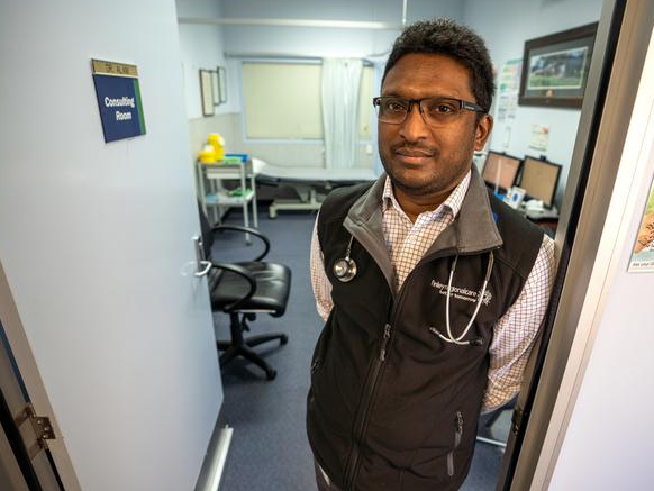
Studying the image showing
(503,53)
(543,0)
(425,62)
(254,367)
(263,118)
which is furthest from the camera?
(263,118)

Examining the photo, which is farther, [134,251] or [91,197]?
[134,251]

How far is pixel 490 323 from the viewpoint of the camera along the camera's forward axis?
75 centimetres

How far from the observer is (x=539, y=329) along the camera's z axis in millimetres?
786

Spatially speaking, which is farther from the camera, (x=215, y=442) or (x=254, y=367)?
(x=254, y=367)

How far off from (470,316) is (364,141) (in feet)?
15.9

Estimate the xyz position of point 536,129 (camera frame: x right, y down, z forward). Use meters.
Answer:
(1.81, -1.00, 3.27)

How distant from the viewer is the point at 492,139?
13.5 feet

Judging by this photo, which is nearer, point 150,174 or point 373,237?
point 373,237

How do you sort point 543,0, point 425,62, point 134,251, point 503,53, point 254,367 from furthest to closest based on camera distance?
point 503,53 > point 543,0 > point 254,367 > point 134,251 > point 425,62

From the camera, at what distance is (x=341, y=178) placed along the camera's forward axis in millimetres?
4717

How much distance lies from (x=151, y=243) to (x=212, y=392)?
2.80 feet

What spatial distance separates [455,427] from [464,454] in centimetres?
13

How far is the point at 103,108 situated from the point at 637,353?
3.81 feet

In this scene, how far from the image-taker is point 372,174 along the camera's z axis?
16.3 ft

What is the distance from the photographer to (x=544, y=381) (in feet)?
2.53

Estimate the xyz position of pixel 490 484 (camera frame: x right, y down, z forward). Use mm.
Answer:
(664, 973, 1541)

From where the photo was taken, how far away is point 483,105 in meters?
0.78

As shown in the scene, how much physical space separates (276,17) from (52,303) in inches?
195

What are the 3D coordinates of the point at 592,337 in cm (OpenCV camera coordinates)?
(48, 17, 68)

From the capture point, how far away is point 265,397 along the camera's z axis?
6.46 feet

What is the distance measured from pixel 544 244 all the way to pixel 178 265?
1.00m

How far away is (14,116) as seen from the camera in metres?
0.55
